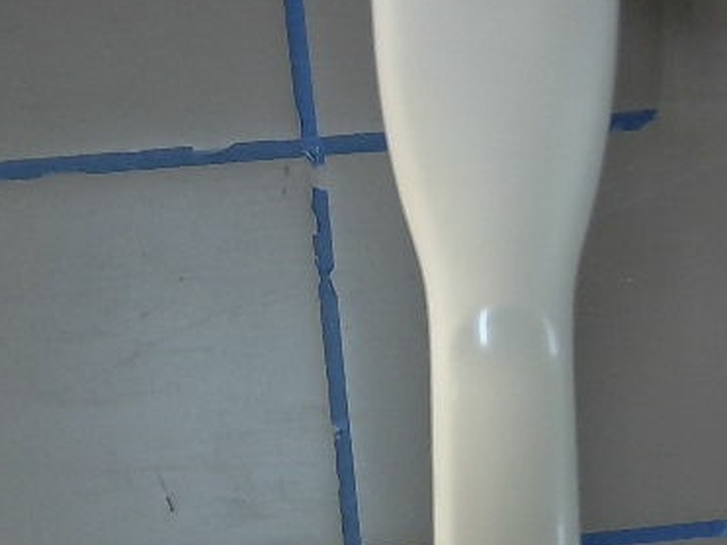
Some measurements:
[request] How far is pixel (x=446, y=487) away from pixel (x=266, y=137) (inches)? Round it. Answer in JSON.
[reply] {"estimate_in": 15}
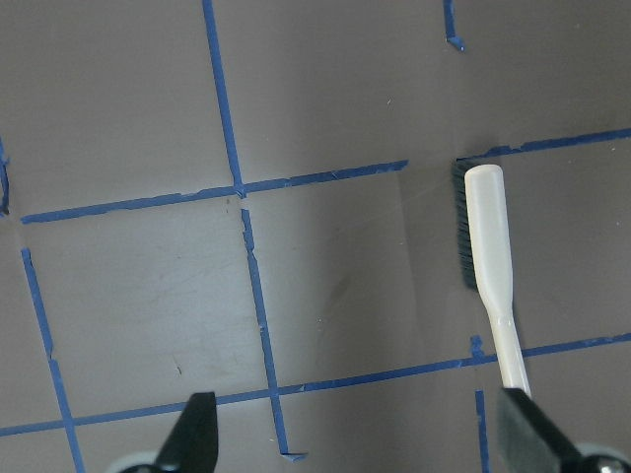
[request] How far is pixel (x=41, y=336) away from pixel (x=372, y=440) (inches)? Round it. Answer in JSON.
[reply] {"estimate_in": 16}
